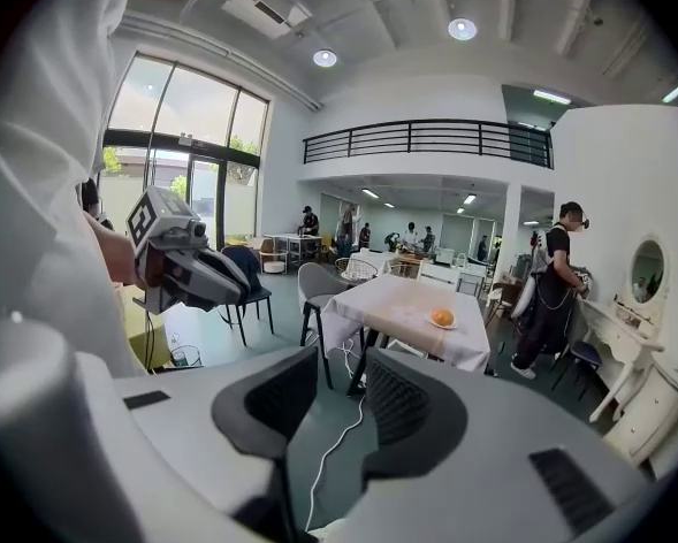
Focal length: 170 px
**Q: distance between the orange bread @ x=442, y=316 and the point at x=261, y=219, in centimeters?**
458.5 cm

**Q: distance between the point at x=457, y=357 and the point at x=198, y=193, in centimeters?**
474.9 cm

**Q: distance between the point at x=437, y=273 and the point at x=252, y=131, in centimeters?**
514.5 cm

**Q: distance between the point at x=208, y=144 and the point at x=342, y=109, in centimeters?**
355.5 cm

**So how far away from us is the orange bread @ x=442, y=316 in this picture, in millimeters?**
618 mm

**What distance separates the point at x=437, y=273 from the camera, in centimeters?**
141.2 cm

